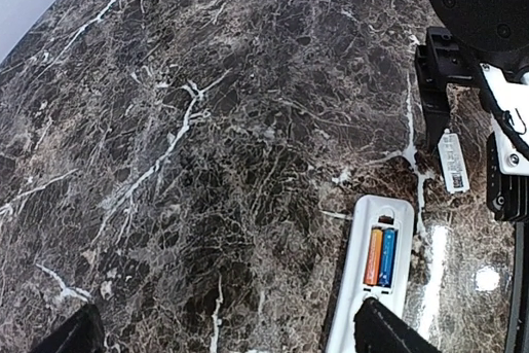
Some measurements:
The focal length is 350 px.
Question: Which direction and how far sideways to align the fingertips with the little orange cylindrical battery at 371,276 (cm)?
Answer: Something like 10.3 cm right.

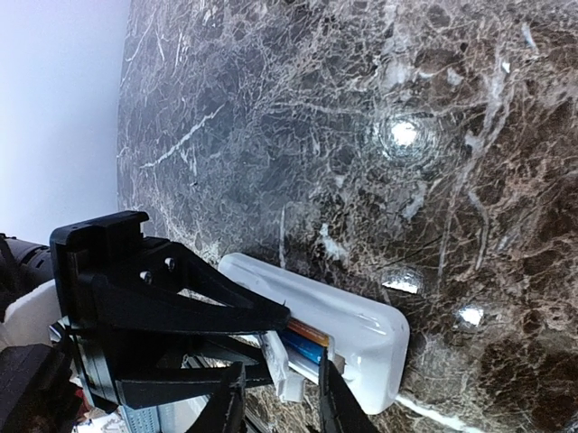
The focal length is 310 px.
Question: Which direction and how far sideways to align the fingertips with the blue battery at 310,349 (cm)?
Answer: Something like 1.2 cm right.

